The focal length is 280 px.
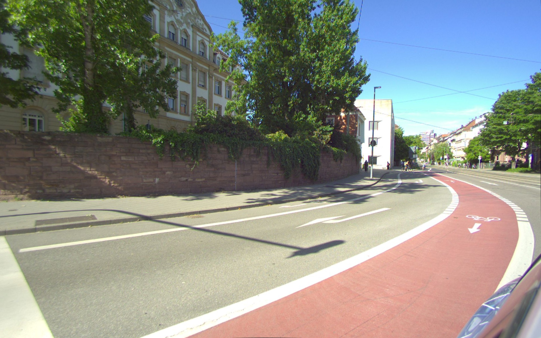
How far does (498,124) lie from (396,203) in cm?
5744

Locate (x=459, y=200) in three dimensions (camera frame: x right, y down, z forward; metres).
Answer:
(8.19, 1.41, 11.90)

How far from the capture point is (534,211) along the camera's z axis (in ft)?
29.1

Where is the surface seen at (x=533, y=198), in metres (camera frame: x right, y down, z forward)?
(11.73, 1.39, 12.32)

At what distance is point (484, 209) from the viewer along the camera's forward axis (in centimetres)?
952

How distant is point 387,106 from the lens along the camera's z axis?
55.9 meters

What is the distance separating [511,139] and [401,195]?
2178 inches

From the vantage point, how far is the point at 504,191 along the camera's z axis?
50.6ft

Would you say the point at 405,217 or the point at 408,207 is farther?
the point at 408,207

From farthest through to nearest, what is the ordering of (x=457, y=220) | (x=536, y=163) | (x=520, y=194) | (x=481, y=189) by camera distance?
1. (x=536, y=163)
2. (x=481, y=189)
3. (x=520, y=194)
4. (x=457, y=220)

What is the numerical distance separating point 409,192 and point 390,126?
45.0 metres

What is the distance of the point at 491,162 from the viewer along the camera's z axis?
77.3 m

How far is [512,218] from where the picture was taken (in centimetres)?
784

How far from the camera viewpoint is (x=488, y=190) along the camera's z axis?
1581 cm

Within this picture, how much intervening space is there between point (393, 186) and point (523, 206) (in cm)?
956

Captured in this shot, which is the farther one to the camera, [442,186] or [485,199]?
[442,186]

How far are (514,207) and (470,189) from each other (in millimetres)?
7681

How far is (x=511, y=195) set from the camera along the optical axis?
13884mm

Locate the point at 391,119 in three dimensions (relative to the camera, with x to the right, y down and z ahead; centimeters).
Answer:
(2483, -882, 5563)

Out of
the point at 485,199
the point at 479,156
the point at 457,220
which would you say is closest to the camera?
the point at 457,220

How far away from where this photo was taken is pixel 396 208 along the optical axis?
973cm

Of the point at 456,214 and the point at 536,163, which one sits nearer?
the point at 456,214

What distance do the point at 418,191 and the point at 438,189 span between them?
2.09 meters
